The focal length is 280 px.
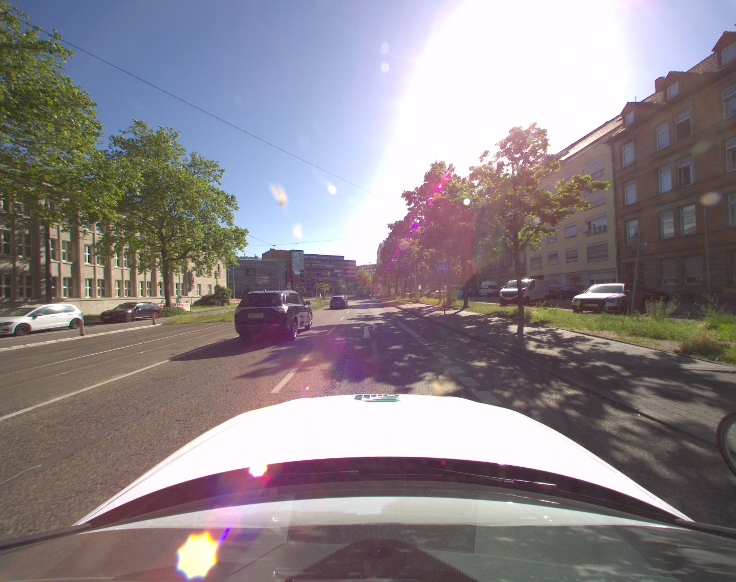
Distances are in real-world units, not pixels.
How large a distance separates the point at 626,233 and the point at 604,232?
2.19m

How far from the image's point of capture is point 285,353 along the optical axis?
23.8 ft

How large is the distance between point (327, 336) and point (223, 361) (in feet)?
13.2

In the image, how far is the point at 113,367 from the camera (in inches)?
262

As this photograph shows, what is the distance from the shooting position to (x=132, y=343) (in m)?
10.3

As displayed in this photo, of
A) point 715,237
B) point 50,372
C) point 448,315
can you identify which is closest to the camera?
point 50,372

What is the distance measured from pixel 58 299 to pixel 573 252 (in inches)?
2079

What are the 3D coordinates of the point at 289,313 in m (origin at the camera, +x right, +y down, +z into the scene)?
(-2.62, 0.75, 8.62)

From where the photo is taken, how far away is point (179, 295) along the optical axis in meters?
42.9

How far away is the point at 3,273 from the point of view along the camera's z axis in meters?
22.0

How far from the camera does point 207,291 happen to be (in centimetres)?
5017

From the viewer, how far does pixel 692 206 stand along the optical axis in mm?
20109

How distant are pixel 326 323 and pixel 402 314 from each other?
24.8 ft

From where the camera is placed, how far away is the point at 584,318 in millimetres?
10632

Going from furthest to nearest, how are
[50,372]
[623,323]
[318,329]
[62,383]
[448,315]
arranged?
[448,315] > [318,329] > [623,323] > [50,372] > [62,383]

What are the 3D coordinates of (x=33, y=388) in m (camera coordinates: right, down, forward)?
(-6.48, 1.85, 5.25)

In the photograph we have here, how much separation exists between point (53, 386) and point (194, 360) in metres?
2.33

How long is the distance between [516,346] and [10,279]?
131ft

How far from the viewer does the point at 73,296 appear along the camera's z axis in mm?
27449

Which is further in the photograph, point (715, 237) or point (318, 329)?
point (715, 237)

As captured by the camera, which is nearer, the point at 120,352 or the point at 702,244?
the point at 120,352

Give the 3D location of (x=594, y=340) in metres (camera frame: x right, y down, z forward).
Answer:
(5.84, 1.33, 7.26)

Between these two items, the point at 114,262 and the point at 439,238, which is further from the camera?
the point at 114,262
